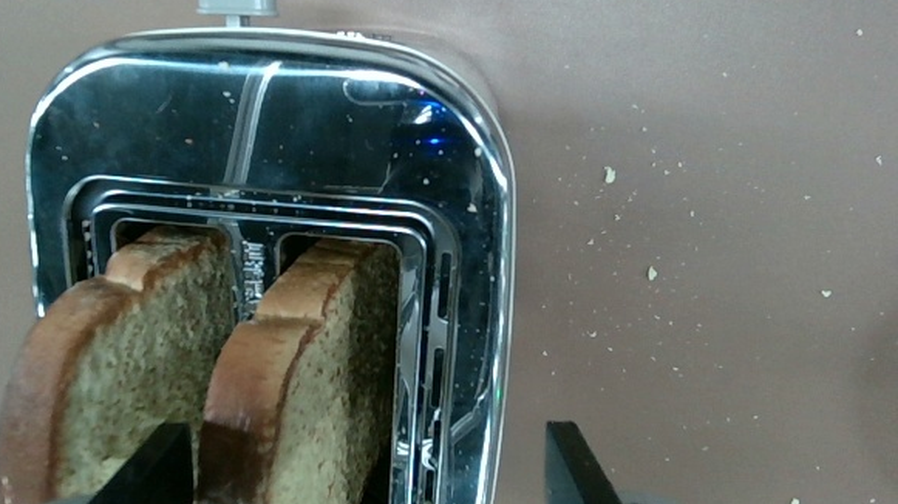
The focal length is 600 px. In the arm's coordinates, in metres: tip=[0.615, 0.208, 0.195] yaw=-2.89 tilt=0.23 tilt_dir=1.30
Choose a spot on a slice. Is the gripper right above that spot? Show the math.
Slice: pixel (295, 433)
Going straight down, the gripper lands at: (384, 383)
Offset right in the picture ~ -0.018 m
Offset up in the picture ~ 0.005 m (measured parallel to the ground, though from here the point appears below the landing spot)
Picture right, in the arm's axes = (cos(yaw), sin(yaw)) = (cos(-2.89), sin(-2.89)) = (-0.969, -0.249)
Picture up, in the arm's axes = (-sin(yaw), cos(yaw)) = (0.249, -0.969)
Move = offset right * picture right + offset up * picture up = -0.018 * (-0.969, -0.249) + 0.005 * (0.249, -0.969) = (0.019, 0.000) m
Goal = tip + move = (0.615, 0.208) + (0.019, 0.000) = (0.634, 0.208) m
Length of the move = sqrt(0.019**2 + 0.000**2) = 0.019 m
Lined up (within 0.02 m)? 0.019 < 0.02, so yes
